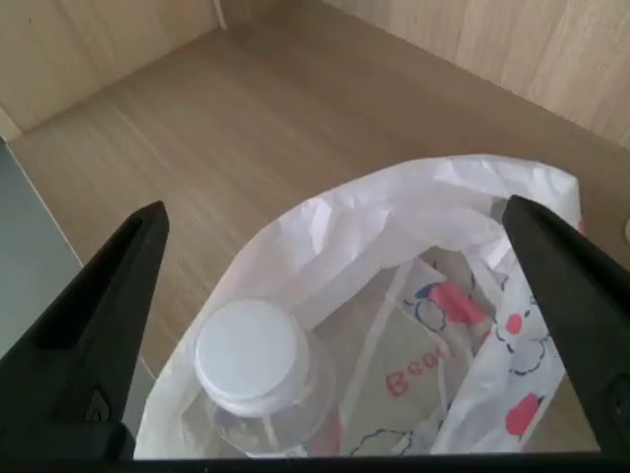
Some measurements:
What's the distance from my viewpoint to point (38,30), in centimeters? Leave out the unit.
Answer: 46
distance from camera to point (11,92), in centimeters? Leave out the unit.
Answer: 48
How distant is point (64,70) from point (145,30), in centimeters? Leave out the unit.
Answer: 11
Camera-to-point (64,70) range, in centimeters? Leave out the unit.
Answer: 50
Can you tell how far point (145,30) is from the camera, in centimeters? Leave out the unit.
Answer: 54
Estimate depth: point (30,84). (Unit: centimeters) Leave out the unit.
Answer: 49
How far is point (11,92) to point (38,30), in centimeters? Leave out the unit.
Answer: 8
